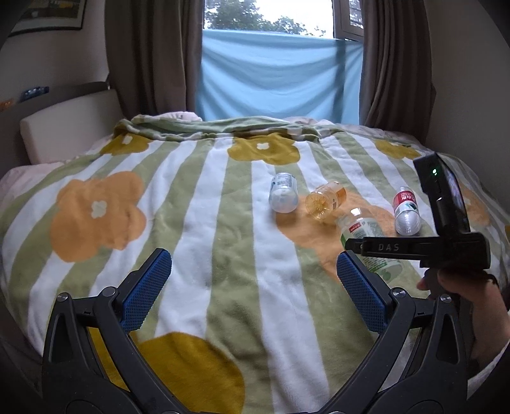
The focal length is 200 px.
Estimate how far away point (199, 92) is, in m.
1.084
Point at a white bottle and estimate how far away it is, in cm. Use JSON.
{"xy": [284, 199], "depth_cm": 38.3}
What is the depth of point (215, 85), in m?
1.065
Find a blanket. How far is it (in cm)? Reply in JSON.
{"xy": [254, 324], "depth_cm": 20.1}
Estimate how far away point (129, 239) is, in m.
0.312
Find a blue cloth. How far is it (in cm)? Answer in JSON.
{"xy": [277, 75], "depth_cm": 104.7}
